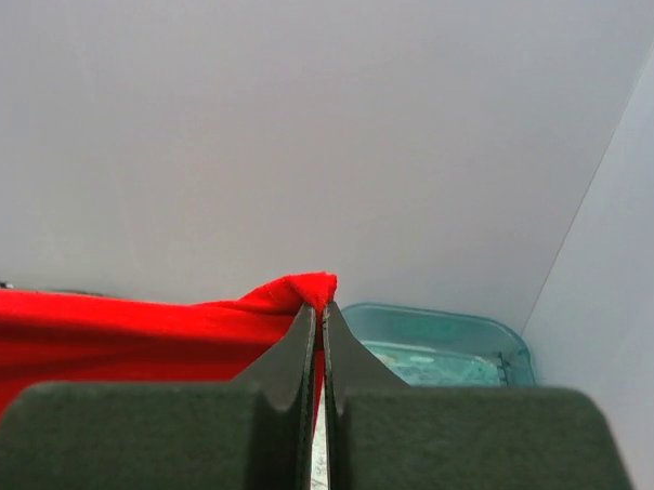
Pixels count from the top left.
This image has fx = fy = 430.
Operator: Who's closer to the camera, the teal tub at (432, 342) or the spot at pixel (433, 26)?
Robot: spot at pixel (433, 26)
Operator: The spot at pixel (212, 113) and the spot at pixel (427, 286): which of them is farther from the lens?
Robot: spot at pixel (427, 286)
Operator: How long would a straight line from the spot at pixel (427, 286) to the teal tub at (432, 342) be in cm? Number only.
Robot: 13.2
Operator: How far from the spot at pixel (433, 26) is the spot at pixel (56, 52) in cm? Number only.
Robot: 58.4
